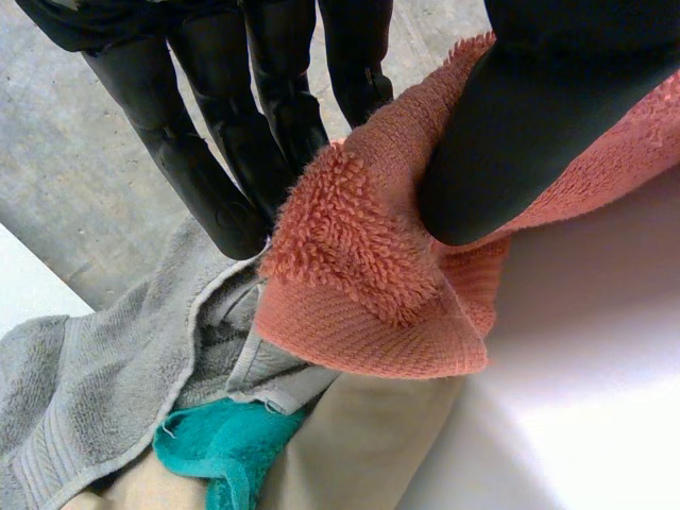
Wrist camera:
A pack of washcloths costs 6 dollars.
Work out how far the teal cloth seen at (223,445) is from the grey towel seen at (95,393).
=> around 0.128 m
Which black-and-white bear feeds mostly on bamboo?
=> The giant panda feeds mostly on bamboo.
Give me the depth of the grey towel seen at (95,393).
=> around 0.268 m
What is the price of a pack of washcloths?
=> 6 dollars
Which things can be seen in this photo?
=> A black robotic hand, several towels or cloths in different colours, a white surface and a grey floor are in view.
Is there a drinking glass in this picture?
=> No, there is no drinking glass in view.
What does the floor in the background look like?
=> It is a grey, mottled floor that looks like concrete.
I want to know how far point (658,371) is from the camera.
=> around 0.167 m
